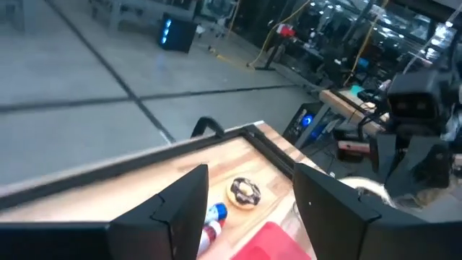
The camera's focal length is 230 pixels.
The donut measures 3.0 inches across.
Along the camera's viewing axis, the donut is 21.8 inches out.
